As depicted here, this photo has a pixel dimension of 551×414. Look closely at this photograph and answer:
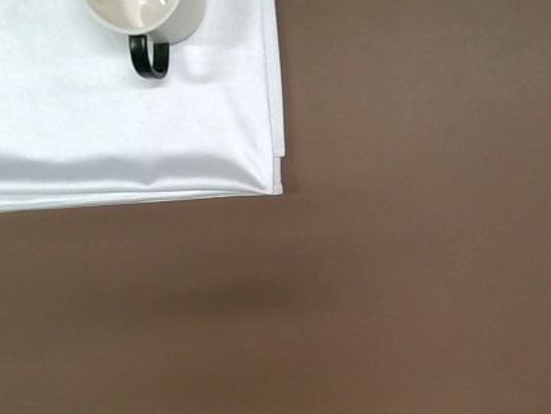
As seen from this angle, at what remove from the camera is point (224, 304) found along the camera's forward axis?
56.1 centimetres

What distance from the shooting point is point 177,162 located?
537 mm

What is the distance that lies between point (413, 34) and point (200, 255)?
0.31 metres

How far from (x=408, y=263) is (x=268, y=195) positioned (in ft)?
0.54

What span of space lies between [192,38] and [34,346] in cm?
38.9

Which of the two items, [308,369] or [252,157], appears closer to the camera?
[252,157]

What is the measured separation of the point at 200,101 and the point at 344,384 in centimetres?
34.2

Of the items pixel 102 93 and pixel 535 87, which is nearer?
pixel 535 87

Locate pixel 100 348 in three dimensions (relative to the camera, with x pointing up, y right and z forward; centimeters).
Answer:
(-16.3, -20.0, 58.8)

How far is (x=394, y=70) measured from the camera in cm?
50.5

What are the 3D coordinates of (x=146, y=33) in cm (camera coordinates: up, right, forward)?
(15.7, -11.6, 48.6)

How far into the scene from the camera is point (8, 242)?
584 mm

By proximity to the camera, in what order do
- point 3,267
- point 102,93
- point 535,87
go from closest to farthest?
point 535,87 → point 102,93 → point 3,267

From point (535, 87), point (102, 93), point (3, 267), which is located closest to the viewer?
point (535, 87)

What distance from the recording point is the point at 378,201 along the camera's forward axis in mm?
524

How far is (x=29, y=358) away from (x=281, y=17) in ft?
1.55

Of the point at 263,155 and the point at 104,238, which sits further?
the point at 104,238

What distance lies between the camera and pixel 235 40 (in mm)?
519

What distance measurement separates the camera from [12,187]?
0.56 metres

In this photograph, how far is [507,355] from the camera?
0.53 meters

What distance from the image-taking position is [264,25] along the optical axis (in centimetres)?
51.2

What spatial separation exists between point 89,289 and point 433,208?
1.270 ft

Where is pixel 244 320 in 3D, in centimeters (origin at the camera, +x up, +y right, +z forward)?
(-12.5, -3.4, 56.0)
